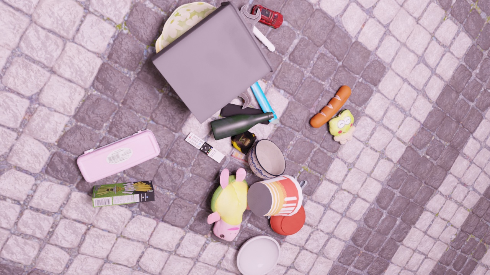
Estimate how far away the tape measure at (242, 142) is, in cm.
100.8
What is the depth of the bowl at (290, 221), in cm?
111.1
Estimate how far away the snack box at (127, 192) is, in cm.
91.5
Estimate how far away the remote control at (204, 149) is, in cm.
99.1
